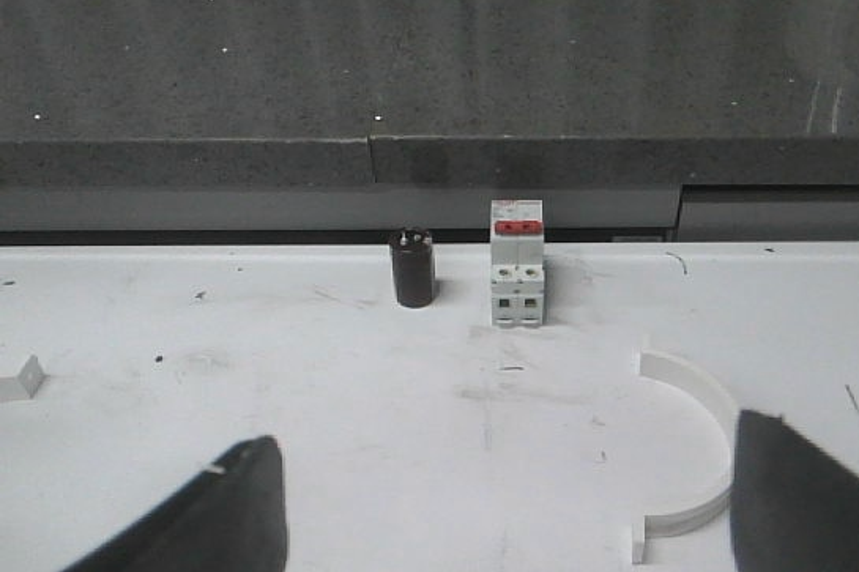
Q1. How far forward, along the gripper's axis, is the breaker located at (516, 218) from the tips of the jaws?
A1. 15 in

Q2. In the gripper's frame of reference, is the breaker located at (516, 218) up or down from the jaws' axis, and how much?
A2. 3 in down

